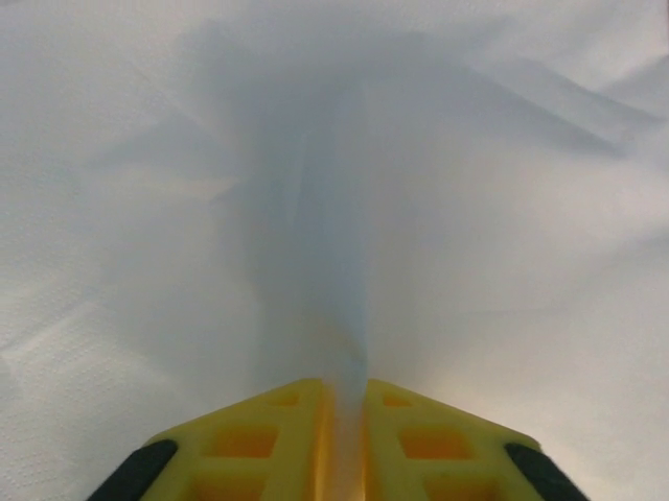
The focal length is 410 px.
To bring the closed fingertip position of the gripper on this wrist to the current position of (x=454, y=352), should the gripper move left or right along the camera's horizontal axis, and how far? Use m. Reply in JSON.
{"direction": "right", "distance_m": 0.030}

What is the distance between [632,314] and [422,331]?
0.178 ft

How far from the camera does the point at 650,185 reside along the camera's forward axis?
0.343 ft

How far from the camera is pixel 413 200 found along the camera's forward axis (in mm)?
106

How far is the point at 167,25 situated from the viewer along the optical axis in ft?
0.35

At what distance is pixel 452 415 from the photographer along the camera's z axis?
2.80 inches

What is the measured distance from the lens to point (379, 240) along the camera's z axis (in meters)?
0.11

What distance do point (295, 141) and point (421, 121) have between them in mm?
34

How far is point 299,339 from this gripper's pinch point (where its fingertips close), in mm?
20

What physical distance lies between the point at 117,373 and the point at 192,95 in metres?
0.08

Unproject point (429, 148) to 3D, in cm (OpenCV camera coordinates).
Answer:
(2.5, -2.6, 10.6)

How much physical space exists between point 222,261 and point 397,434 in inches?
2.53

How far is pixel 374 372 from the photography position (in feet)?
0.35

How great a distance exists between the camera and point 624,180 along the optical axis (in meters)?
0.10

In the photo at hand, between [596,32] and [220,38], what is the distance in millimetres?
98

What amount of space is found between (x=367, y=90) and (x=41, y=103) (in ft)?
0.28

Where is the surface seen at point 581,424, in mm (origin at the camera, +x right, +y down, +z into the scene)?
(64, 45, 103)

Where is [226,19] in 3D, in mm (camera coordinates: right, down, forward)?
(-28, -61, 106)

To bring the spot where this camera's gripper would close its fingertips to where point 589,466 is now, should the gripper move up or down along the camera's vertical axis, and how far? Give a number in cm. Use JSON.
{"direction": "down", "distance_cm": 2.1}

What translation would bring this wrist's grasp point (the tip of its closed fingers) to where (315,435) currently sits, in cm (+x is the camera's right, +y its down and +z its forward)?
(-0.5, -0.1, -2.1)

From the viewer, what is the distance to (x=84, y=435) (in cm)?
10.9

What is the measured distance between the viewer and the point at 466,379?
0.342ft
